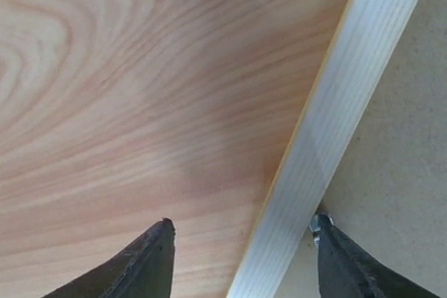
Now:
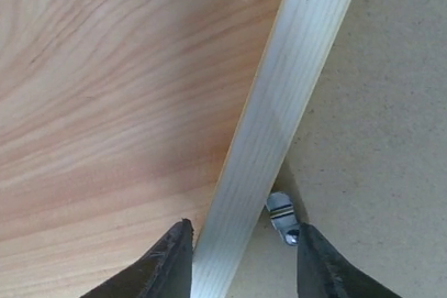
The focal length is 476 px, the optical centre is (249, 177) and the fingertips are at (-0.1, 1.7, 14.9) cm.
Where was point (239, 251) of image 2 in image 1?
[283, 267]
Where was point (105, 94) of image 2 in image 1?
[165, 114]
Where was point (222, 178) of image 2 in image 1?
[270, 196]
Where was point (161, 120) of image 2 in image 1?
[215, 140]
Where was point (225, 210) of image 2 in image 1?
[271, 227]
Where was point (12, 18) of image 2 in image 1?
[88, 44]
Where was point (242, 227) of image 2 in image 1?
[287, 245]
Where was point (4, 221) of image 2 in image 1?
[66, 227]
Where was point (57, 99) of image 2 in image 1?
[122, 117]
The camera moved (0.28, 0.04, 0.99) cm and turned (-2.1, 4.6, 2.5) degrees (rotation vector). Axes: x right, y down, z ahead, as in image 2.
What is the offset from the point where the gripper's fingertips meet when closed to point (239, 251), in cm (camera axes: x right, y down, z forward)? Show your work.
In image 1: (283, 267)
Lens distortion: small
With the camera's turn undone = (283, 267) rotated by (2.1, -4.6, -2.5) degrees = (248, 248)
Disparity in x = 248 - 239 = 9 px, too small to triangulate
Depth ≈ 14.7 cm
Right of the camera = (x - centre x) × depth / focal length = (239 - 249) × 14.7 / 476 = -0.3 cm
Down from the camera = (y - centre y) × depth / focal length = (251 - 177) × 14.7 / 476 = 2.3 cm
From the fingertips = (right, down, depth) - fingertips = (-0.3, 2.3, 14.7) - (-0.1, 1.7, 14.9) = (-0.2, 0.6, -0.2) cm
Would the fingertips close on that exact spot? yes
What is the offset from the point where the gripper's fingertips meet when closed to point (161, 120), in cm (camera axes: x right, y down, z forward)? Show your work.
In image 1: (215, 140)
Lens distortion: small
With the camera's turn undone = (215, 140) rotated by (2.1, -4.6, -2.5) degrees = (174, 124)
Disparity in x = 174 - 161 = 13 px
Pixels from centre = 174 - 249 = -75 px
Depth = (focal length × move right - pixels from centre × move ahead) / disparity = (476 × 0.28 - (-75) × 0.99) / 13 = (133.28 - (-74.25)) / 13 = 207.53 / 13 = 16.0 cm
Right of the camera = (x - centre x) × depth / focal length = (161 - 249) × 16.0 / 476 = -3.0 cm
Down from the camera = (y - centre y) × depth / focal length = (120 - 177) × 16.0 / 476 = -1.9 cm
From the fingertips = (right, down, depth) - fingertips = (-3.0, -1.9, 16.0) - (-0.1, 1.7, 14.9) = (-2.9, -3.6, 1.1) cm
Would the fingertips close on that exact spot? no
